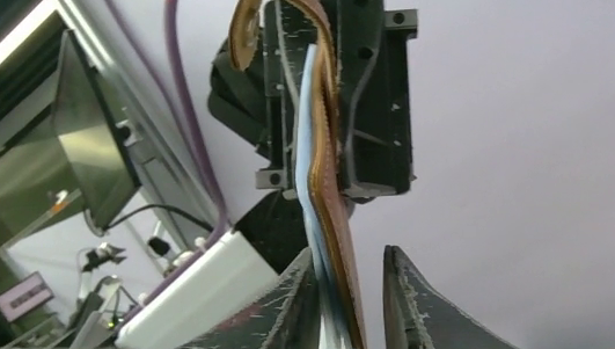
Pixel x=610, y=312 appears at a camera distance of 61.8 centimetres.
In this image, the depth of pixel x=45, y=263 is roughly 369.9 centimetres.
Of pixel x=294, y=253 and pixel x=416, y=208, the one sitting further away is pixel x=416, y=208.
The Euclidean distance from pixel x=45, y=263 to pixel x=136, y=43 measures 341.8 centimetres.
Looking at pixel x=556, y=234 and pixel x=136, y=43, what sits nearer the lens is pixel x=556, y=234.
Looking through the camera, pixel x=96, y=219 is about 82.5 centimetres away.
